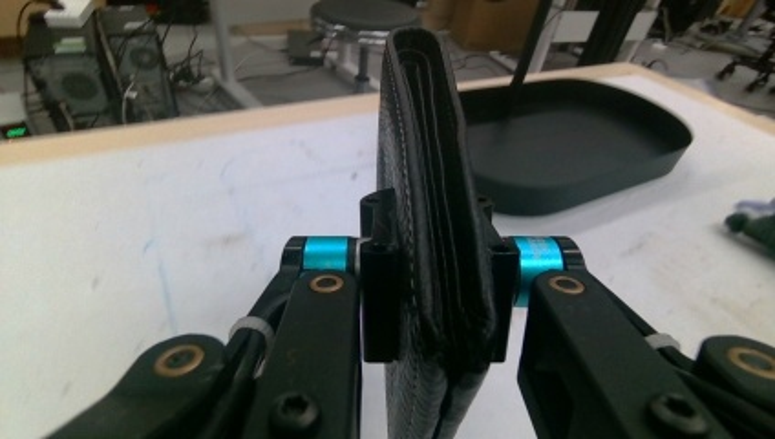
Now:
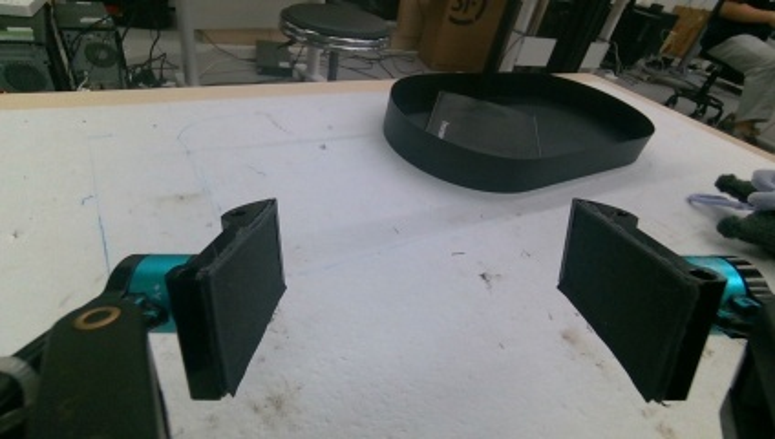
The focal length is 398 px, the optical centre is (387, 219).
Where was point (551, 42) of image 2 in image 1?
[591, 16]
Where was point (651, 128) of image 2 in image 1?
[689, 138]
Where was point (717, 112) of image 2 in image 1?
out of view
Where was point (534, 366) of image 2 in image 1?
hidden
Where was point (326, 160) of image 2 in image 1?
[357, 190]
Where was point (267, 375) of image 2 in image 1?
hidden
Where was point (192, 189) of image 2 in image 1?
[237, 230]
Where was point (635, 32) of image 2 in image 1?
out of view
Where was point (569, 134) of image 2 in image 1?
[601, 143]
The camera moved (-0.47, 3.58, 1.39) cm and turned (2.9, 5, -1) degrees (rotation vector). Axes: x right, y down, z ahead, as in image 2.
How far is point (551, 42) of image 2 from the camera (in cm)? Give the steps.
Same point in image 1: (591, 16)
Lens distortion: small
Without the rotation = (591, 16) rotated by (-2.9, -5, 1) degrees = (548, 51)
Parallax in y = 51 − 42 = 9 px, too small to triangulate
Estimated depth ≈ 216.7 cm
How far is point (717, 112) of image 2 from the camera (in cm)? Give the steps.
Same point in image 1: out of view, so can't triangulate
Estimated depth ≈ 302.9 cm
